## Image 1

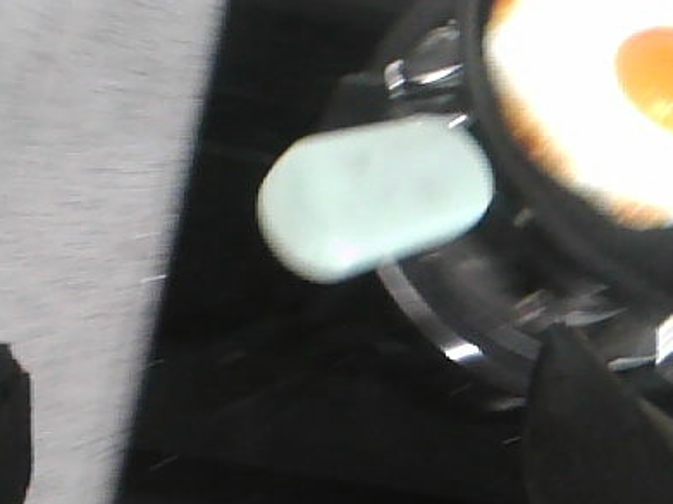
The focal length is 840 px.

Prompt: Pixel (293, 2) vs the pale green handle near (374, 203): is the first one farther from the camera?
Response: yep

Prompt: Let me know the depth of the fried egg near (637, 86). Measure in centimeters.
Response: about 27.9 cm

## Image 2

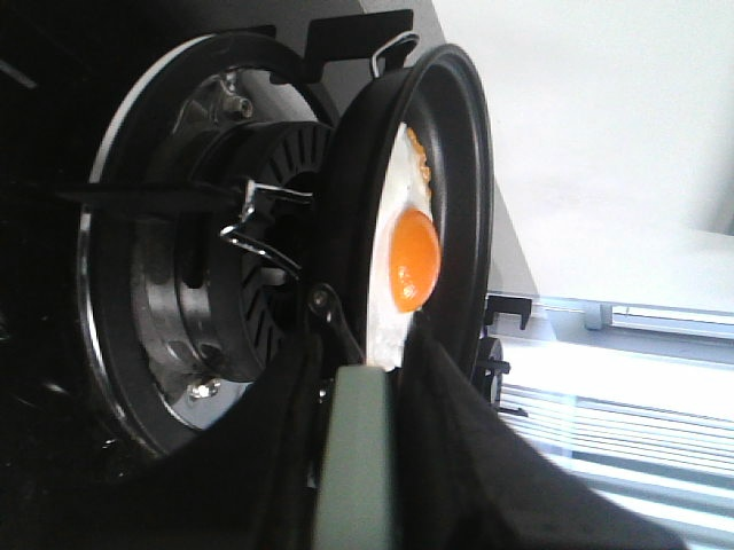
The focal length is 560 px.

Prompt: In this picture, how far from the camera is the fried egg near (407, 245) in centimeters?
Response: about 22.9 cm

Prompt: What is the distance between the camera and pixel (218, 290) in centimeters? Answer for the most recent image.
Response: about 19.4 cm

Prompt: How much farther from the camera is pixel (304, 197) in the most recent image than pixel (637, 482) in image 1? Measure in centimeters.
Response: 13.9 cm

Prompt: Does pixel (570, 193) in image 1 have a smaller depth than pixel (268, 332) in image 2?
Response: nope

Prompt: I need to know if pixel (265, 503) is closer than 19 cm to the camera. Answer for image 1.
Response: nope

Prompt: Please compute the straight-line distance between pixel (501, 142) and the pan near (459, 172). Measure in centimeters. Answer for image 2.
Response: about 38.9 cm

